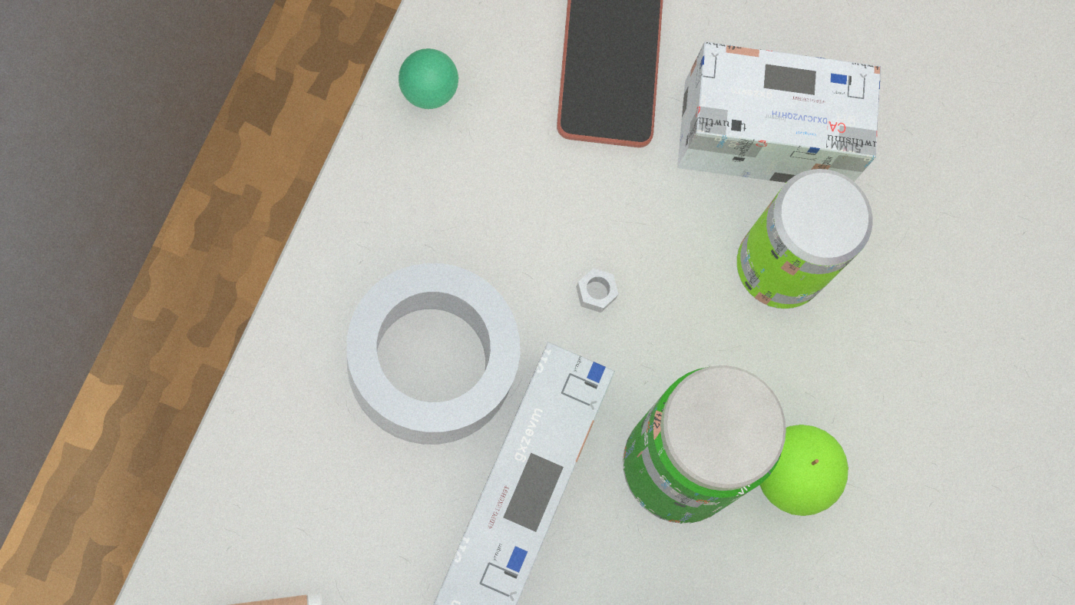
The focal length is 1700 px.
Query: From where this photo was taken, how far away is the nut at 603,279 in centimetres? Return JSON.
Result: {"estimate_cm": 120.0}
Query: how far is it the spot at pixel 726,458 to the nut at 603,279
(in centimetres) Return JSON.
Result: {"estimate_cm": 21.4}
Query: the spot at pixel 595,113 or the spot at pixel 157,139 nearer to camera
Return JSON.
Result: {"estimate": "spot at pixel 595,113"}
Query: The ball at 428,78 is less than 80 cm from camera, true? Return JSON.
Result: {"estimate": false}
